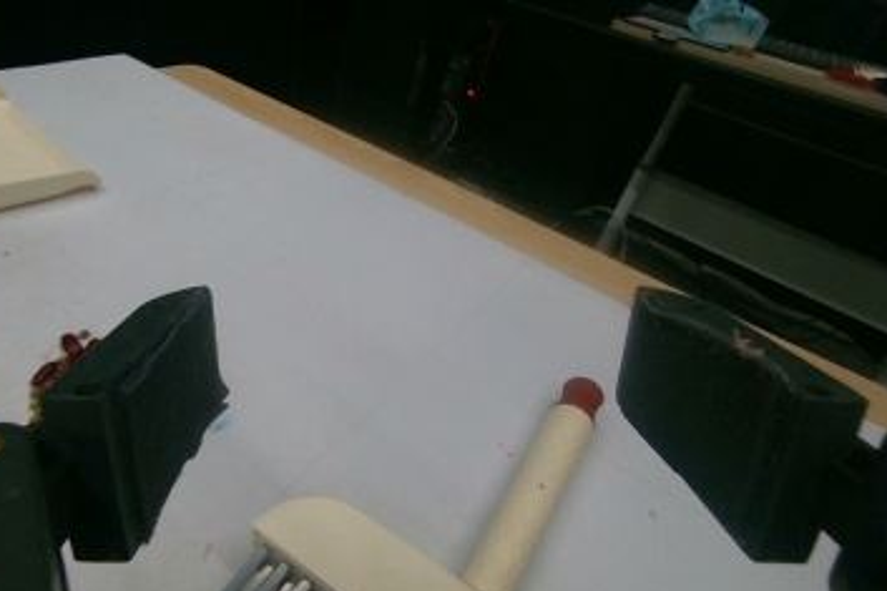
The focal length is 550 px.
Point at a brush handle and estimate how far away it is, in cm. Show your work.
Location: (511, 536)
Edges: (515, 478), (560, 500)
Size in the image = sqrt((560 - 515)**2 + (500 - 478)**2) = 50 px
Real size ~ 2.1 cm
Depth = focal length * real size / size in the image = 550 * 2.1 / 50 = 23.1 cm
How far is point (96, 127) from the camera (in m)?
0.468
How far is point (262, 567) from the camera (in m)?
0.195
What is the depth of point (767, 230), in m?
1.427
